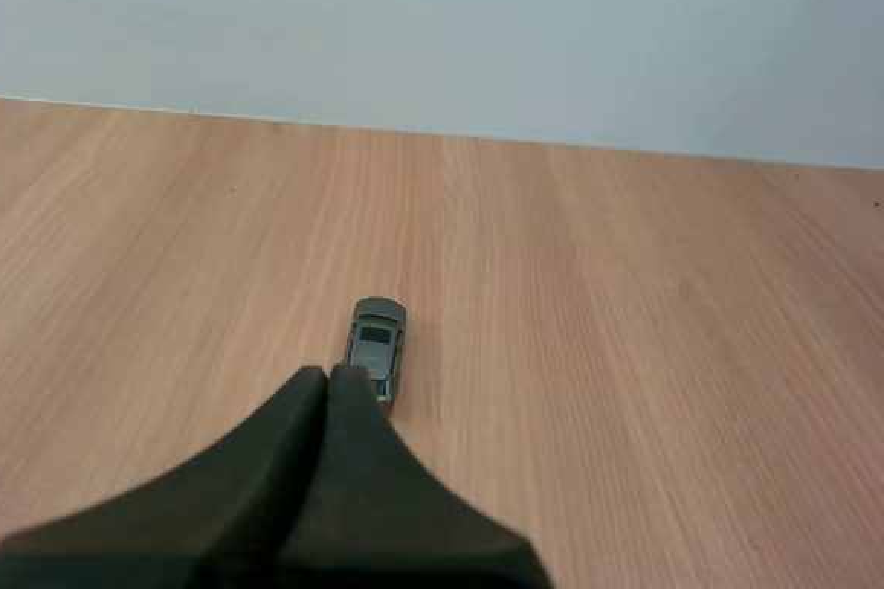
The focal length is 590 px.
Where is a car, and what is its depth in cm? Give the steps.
Pixel: (376, 333)
Edge pixels: (347, 347), (400, 354)
Apparent span = √((400 - 347)² + (354 - 347)²) = 53 px
Physical span ≈ 2.4 cm
Distance from the camera = focal length × physical span / apparent span = 590 × 2.4 / 53 = 26.7 cm
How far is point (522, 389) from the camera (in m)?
0.28
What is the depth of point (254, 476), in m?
0.07
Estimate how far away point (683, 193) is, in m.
0.42
